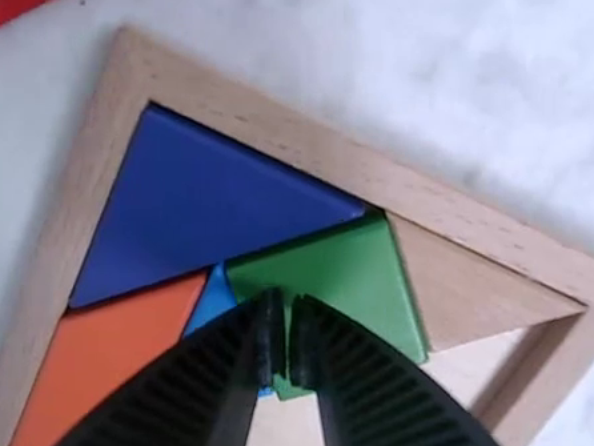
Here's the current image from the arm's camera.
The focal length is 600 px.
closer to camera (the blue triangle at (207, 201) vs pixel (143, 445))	pixel (143, 445)
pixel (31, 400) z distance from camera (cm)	14.5
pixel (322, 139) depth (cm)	12.2
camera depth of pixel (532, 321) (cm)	13.7
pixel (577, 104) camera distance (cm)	12.8
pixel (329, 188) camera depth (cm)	12.6
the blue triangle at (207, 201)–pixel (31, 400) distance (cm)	6.7
